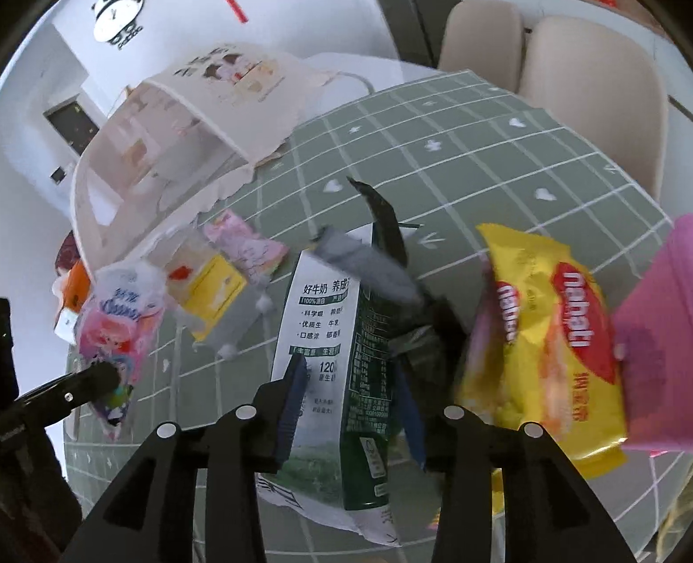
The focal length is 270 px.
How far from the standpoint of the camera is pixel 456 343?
121 mm

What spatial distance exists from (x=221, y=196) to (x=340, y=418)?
0.308m

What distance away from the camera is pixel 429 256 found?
0.164 m

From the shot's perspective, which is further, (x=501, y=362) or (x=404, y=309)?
(x=404, y=309)

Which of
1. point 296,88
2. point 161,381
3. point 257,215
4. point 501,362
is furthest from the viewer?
point 296,88

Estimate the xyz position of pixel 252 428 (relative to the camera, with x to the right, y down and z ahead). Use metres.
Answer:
(-0.028, 0.044, 0.070)

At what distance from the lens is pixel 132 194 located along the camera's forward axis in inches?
17.20

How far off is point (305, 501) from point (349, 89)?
504 millimetres

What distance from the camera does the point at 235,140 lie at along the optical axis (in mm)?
301

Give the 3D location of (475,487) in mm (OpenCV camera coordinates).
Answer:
(30, 47, 45)

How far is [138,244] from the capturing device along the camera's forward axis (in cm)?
35.6

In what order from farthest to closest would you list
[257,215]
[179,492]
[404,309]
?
[257,215] > [404,309] > [179,492]

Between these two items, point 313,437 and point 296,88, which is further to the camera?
point 296,88

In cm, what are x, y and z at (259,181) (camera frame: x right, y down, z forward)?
(-10.1, -11.7, 29.2)

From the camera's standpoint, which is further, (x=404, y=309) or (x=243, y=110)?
(x=243, y=110)

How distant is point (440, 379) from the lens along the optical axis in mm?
123

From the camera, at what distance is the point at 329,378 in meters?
0.107

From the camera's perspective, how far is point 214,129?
0.944 feet

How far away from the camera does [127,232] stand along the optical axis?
426 mm

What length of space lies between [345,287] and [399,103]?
283mm

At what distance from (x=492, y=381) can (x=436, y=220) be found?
0.118 m

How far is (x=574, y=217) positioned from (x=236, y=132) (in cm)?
38.0

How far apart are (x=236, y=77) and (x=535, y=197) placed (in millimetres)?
452
